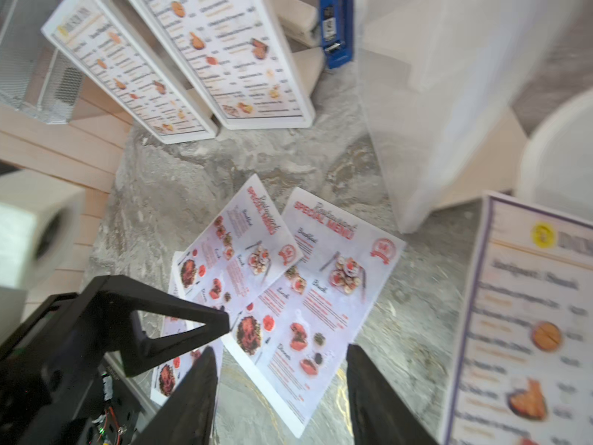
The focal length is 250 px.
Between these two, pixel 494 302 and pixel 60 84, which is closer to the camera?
pixel 494 302

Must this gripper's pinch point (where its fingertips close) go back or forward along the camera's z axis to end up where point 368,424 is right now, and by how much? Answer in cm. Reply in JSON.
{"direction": "back", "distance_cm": 1.7}

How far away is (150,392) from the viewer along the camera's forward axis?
372 mm

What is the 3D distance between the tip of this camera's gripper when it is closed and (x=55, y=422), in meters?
0.104

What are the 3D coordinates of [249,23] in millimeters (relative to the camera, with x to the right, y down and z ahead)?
(-44, -175, 230)

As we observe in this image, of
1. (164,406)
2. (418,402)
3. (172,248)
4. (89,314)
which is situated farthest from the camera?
(172,248)

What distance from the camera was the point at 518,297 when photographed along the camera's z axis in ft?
0.444

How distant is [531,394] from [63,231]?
22.8 cm

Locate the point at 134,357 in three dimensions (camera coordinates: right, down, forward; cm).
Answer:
(-10.6, 8.2, 15.8)

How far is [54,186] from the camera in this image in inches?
3.53

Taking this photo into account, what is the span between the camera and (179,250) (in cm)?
41.6

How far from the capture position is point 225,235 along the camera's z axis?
1.203ft

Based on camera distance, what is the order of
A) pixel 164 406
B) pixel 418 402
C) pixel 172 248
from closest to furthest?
1. pixel 164 406
2. pixel 418 402
3. pixel 172 248

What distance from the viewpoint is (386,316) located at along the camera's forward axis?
237 millimetres

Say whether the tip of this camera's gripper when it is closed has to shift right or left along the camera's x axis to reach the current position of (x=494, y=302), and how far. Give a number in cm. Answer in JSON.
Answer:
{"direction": "right", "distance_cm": 10.7}

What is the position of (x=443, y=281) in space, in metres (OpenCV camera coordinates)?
(0.125, 0.047, 0.220)

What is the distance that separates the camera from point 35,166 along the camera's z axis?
52.2 cm

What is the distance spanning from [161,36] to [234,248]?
10.21 inches

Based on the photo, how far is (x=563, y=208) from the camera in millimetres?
146

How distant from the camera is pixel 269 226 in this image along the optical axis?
32.7 cm

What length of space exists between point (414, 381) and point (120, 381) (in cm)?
44.7

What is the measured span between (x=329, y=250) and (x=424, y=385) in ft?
0.448

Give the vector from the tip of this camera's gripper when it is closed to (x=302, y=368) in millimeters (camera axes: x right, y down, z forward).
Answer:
(10, 95, 170)

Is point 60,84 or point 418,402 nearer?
point 418,402

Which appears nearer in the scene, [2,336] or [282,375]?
[2,336]

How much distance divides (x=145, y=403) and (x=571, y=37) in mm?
618

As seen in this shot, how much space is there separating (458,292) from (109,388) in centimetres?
52.2
